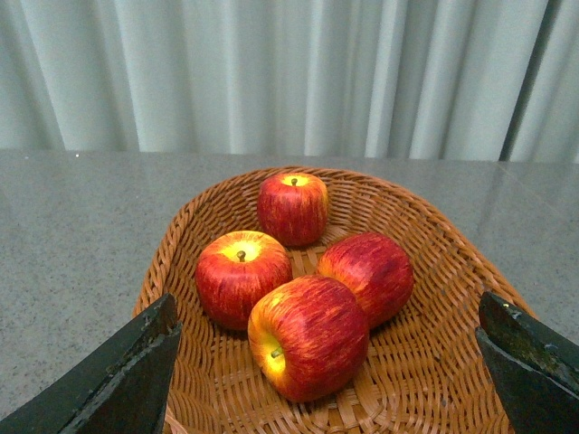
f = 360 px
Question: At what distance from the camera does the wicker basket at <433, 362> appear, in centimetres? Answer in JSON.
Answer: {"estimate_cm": 24.9}

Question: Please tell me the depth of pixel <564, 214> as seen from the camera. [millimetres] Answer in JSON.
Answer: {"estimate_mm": 466}

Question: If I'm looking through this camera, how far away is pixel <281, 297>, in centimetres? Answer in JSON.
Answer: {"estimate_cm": 21.0}

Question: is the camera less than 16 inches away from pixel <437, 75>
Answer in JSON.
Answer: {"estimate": false}

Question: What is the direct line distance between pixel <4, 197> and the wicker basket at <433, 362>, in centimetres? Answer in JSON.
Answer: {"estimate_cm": 55.4}

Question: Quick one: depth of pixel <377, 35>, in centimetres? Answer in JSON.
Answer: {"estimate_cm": 55.7}

